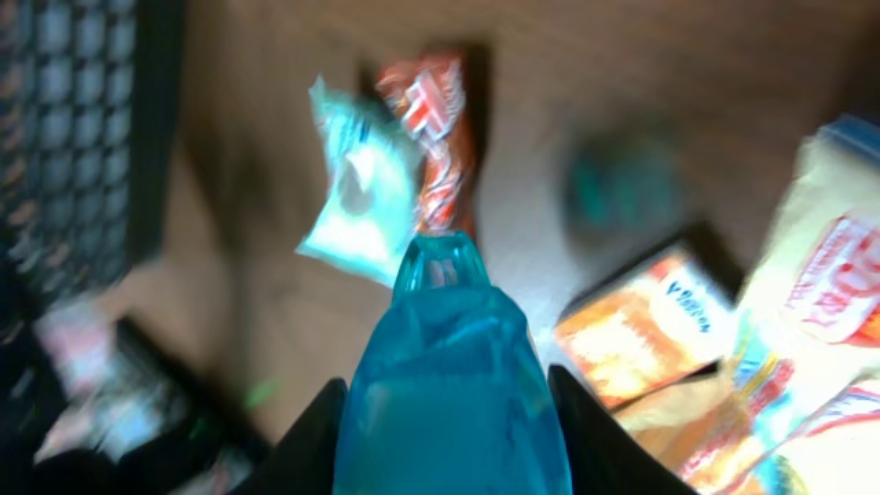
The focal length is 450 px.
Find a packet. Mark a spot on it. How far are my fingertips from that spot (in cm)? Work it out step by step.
Where the fingertips would meet: pixel (434, 409), depth ≈ 9.5 cm
Packet: pixel (362, 233), depth ≈ 28.4 cm
Forward = object depth - fingertip depth = 28.4 - 9.5 = 18.9 cm
Right of the fingertips ≈ -4.6 cm
Down from the fingertips ≈ -4.3 cm
Distance = sqrt(forward^2 + right^2 + down^2) = sqrt(18.9^2 + (-4.6)^2 + (-4.3)^2) = 19.9 cm
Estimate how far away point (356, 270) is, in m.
0.335
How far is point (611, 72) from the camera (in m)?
0.221
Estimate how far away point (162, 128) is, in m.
0.414
